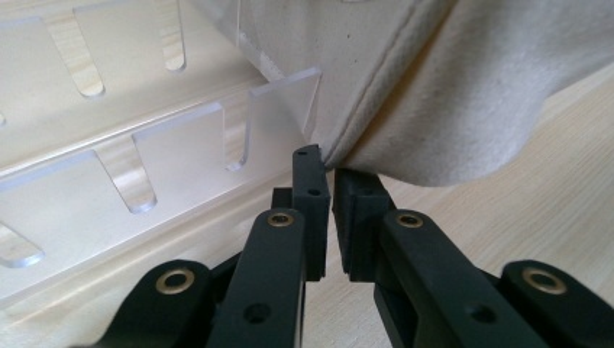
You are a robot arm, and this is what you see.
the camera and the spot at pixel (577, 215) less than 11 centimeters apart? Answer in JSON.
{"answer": false}
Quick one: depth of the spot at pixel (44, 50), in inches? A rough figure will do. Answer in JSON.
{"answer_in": 5}
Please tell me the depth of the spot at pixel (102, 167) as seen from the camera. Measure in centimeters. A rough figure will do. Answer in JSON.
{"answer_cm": 9}
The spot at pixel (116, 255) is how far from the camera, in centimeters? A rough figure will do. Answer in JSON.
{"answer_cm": 14}
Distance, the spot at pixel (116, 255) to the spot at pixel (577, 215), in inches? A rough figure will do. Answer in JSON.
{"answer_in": 10}
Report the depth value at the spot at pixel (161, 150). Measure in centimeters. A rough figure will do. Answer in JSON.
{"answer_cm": 10}
